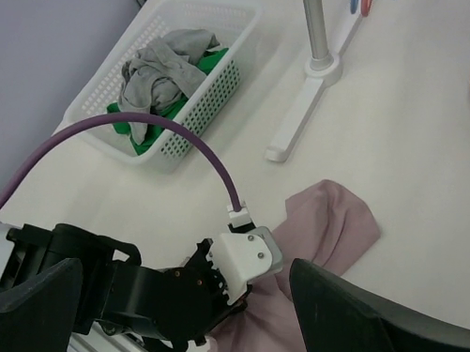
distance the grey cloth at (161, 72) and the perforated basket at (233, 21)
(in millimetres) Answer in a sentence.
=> The distance separating the grey cloth at (161, 72) and the perforated basket at (233, 21) is roughly 173 millimetres.
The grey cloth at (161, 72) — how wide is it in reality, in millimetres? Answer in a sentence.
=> A gripper closing on the grey cloth at (161, 72) needs an opening of about 106 millimetres.
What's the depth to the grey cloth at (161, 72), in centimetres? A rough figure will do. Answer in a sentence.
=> The camera is separated from the grey cloth at (161, 72) by 60 centimetres.
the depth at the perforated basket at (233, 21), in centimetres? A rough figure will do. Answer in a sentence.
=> Relative to the camera, the perforated basket at (233, 21) sits at a depth of 65 centimetres.
